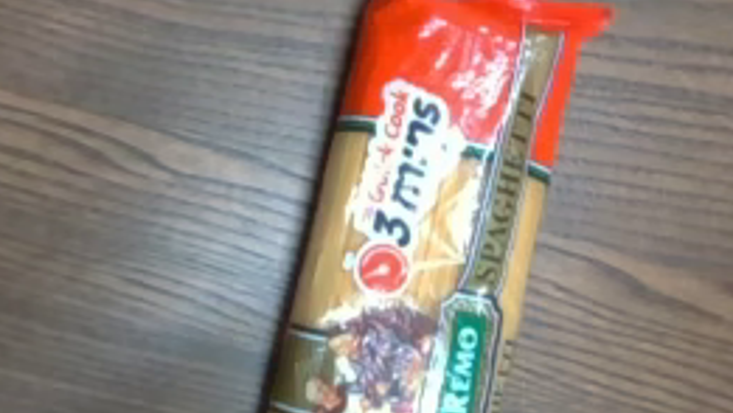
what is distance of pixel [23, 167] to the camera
32.7 cm
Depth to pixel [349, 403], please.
31.4 cm
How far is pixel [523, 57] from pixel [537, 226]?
7.3 cm
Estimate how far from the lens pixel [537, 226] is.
36.8 cm
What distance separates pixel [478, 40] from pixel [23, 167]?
16.9 cm
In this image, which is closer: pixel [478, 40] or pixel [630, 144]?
Pixel [478, 40]
